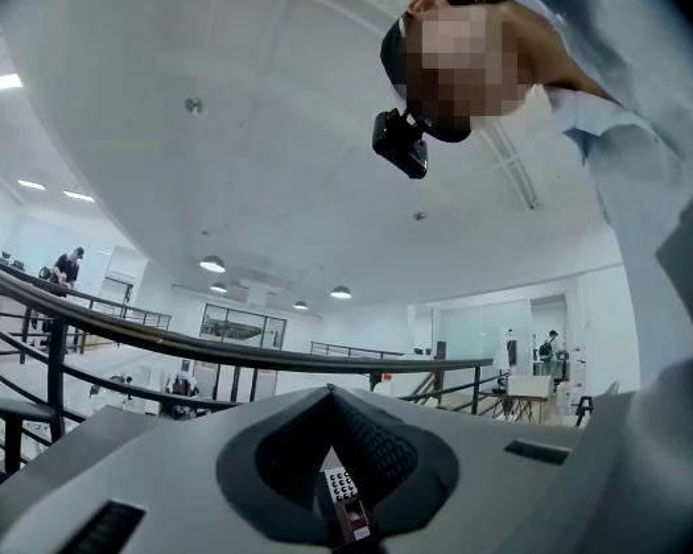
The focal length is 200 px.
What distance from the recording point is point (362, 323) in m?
6.039

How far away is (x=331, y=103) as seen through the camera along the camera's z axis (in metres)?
1.903

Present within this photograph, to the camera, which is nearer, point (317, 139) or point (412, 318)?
point (317, 139)

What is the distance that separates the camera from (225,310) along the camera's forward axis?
6.385 m

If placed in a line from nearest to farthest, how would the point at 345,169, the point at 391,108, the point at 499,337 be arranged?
1. the point at 391,108
2. the point at 345,169
3. the point at 499,337

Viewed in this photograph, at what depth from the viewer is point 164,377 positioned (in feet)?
15.678

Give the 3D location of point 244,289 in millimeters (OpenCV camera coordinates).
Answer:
(-3508, 413, 6365)

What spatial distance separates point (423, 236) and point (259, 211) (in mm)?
3518

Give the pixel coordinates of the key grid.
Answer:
(339,487)

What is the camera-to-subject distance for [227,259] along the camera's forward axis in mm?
5707

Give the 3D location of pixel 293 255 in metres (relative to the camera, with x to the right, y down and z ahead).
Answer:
(-1.456, -0.613, 5.374)

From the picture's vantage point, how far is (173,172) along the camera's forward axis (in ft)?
8.257

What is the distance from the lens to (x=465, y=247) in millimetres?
3533

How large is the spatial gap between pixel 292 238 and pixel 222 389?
6667 millimetres

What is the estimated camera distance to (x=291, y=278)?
6.816 m

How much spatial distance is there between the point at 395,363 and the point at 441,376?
3.167 metres

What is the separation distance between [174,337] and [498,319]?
564.7cm

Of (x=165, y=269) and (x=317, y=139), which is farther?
(x=165, y=269)
